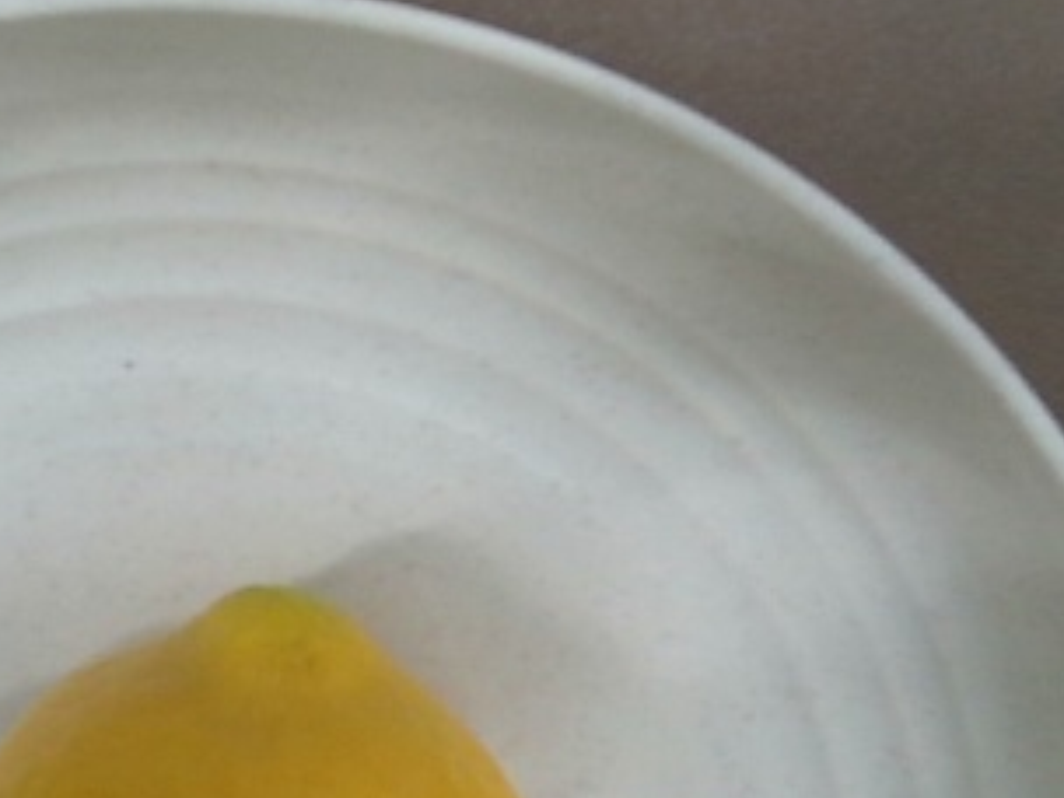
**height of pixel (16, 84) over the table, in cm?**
2.6

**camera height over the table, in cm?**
16.2

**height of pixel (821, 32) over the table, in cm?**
0.0

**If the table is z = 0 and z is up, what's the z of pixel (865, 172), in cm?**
0.0

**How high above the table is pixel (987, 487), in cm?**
2.9

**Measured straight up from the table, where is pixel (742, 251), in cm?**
2.6

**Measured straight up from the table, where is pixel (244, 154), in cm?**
1.7

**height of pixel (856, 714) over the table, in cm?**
1.9

